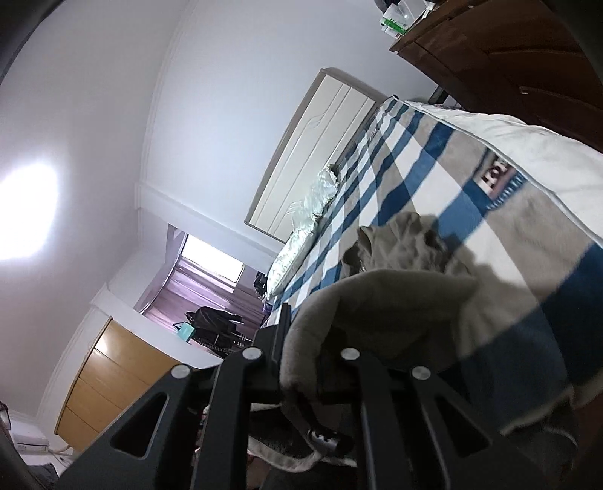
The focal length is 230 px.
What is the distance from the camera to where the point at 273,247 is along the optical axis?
2.687 meters

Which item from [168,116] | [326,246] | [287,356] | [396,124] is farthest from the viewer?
[168,116]

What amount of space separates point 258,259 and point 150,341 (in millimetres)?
1861

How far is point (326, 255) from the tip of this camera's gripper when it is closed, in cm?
109.3

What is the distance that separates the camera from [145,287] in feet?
10.191

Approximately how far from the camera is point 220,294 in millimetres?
4879

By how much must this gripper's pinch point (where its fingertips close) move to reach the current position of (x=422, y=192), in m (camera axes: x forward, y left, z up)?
(0.404, -0.314, 0.193)

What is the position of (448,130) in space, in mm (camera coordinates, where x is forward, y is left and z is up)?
(470, -397, 331)

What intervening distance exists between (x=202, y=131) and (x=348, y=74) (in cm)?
147.3

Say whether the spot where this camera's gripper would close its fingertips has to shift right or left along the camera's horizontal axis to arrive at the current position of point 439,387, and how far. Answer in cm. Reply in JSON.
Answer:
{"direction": "right", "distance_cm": 4.3}

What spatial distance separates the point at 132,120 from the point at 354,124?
7.497 feet

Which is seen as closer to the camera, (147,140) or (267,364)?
(267,364)

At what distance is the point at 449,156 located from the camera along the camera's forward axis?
44.4 cm

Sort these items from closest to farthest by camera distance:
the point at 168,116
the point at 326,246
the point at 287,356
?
the point at 287,356 → the point at 326,246 → the point at 168,116

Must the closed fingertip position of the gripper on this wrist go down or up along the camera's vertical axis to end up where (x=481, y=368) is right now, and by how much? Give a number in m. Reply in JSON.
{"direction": "down", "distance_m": 0.105}

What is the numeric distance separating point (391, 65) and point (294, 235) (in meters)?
1.615

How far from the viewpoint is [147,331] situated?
8.179ft

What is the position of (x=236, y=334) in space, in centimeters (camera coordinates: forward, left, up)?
(314.8, 95.4, -119.0)

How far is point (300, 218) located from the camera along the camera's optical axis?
2.067 meters

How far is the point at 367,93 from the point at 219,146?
146.7 cm

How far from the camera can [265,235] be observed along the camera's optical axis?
2.587 metres

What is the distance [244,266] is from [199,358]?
92.91 inches

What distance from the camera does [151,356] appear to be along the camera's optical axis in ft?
6.681

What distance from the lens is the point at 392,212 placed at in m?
0.673

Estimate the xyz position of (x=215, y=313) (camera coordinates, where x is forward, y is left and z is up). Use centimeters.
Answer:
(314.4, 126.1, -87.6)

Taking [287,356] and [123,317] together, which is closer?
[287,356]
